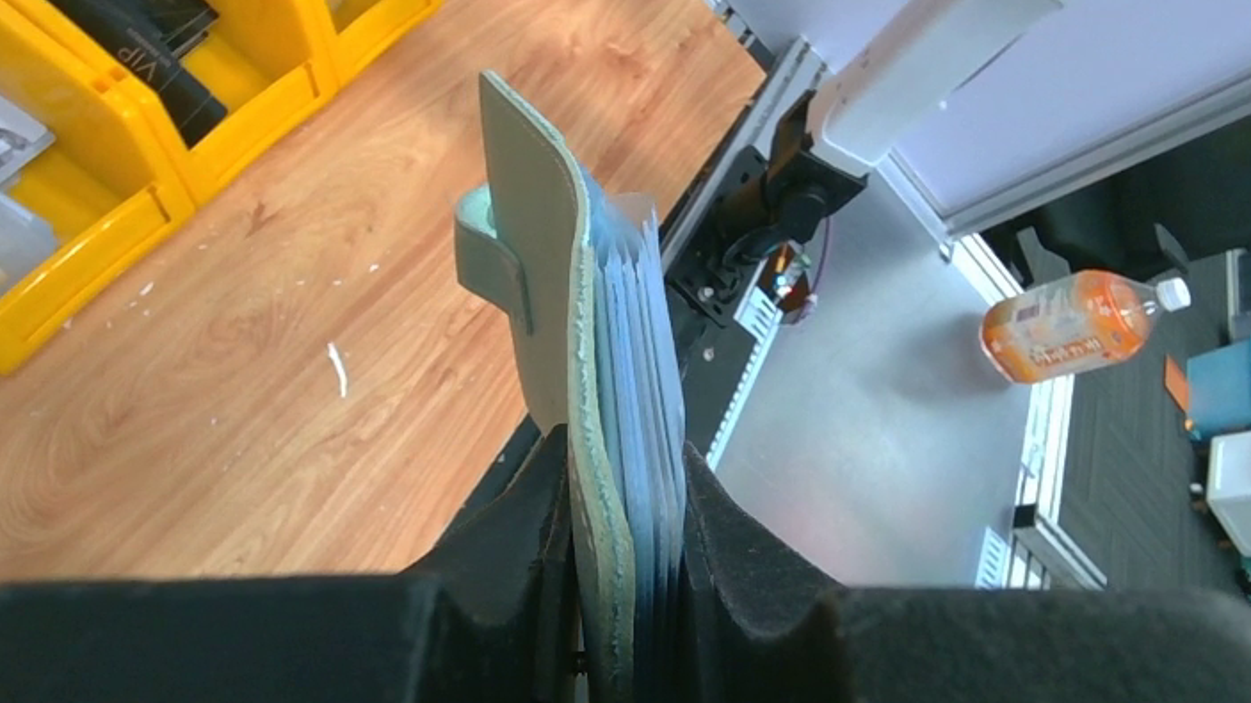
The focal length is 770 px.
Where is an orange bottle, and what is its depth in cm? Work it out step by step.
Position in the image: (1070, 328)
Edges: (1074, 275), (1097, 366)
Apparent size = √((1097 - 1074)² + (366 - 275)²) = 94 px
Real size ≈ 10.5 cm
Distance = focal length × real size / apparent size = 770 × 10.5 / 94 = 86.0 cm
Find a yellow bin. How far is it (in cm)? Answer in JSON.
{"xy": [102, 184], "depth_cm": 40.1}
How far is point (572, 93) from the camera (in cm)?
63.0
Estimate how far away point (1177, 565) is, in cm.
318.5
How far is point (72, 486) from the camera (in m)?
0.362
